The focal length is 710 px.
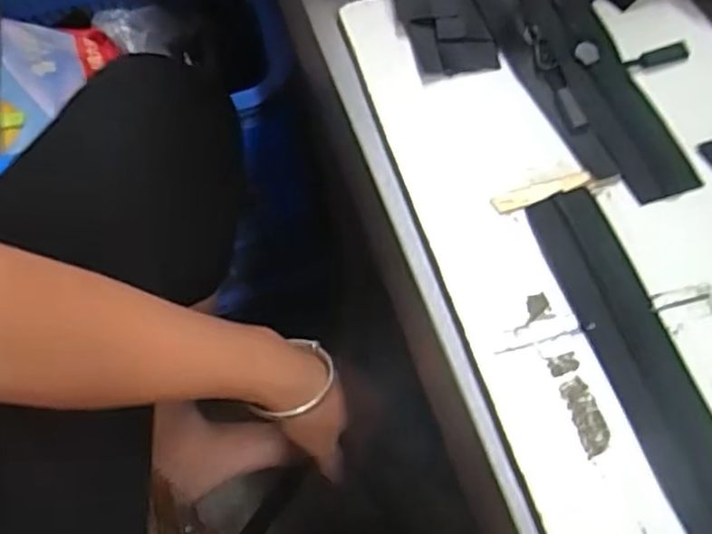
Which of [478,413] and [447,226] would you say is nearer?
[478,413]

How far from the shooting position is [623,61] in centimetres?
35.6

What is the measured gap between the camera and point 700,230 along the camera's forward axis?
312 millimetres

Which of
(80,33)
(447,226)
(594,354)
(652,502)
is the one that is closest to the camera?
(652,502)

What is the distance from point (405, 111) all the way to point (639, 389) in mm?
173

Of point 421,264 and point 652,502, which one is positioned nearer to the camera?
point 652,502

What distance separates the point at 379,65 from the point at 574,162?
0.12 meters

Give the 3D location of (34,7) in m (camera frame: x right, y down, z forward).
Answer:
(-0.390, -0.315, 0.862)

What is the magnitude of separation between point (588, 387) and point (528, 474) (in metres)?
0.04

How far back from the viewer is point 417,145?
35.0 centimetres

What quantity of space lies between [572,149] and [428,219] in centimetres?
7.6

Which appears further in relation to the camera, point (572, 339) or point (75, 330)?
point (75, 330)

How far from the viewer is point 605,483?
26.5cm

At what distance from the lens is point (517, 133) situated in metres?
0.34

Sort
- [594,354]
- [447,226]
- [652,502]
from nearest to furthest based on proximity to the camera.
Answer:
[652,502] < [594,354] < [447,226]

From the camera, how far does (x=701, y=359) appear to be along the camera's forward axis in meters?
0.28

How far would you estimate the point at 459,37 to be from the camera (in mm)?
372

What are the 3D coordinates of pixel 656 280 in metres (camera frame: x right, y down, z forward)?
(0.127, 0.006, 0.301)

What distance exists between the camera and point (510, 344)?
294 millimetres

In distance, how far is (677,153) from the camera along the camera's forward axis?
12.97 inches

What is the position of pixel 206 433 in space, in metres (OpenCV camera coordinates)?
(-0.143, 0.160, 0.680)

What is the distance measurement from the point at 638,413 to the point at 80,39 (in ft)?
2.59

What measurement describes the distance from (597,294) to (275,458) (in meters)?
0.49
